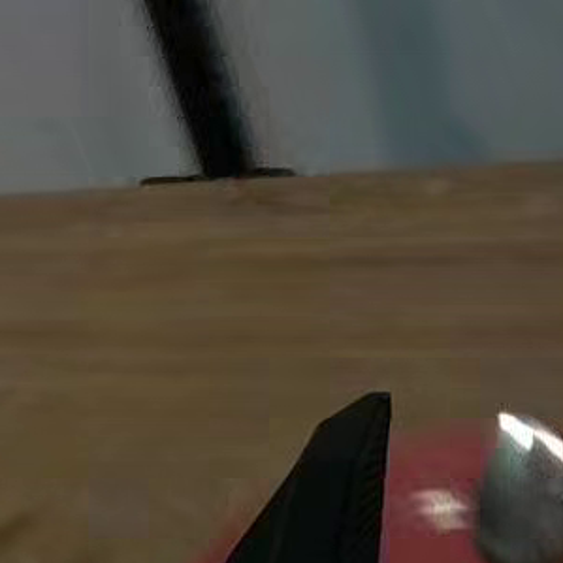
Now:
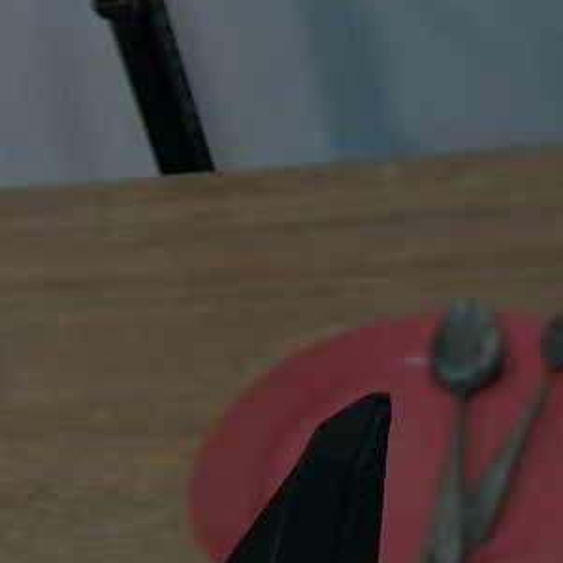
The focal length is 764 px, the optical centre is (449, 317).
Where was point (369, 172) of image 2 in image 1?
[412, 187]
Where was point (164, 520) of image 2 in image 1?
out of view
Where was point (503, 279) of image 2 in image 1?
out of view
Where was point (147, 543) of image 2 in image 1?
out of view
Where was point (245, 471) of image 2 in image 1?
out of view
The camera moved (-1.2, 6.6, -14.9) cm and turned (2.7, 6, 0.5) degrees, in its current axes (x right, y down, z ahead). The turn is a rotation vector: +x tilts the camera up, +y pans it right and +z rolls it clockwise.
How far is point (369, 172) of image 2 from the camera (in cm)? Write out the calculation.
In image 1: (412, 187)
Lens distortion: small
Without the rotation = (412, 187) rotated by (-2.7, -6, -0.5) degrees = (331, 223)
Parallax in y = 223 - 172 = 51 px
Pixels from centre = 223 - 317 = -94 px
Depth = (focal length * move down - pixels from centre * move ahead) / parallax = (764 * 6.6 - (-94) * (-14.9)) / 51 = (5042.4 - 1400.6) / 51 = 3641.8 / 51 = 71.4 cm
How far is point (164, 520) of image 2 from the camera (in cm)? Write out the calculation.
In image 1: out of view, so can't triangulate
Depth by eye ~ 33.3 cm
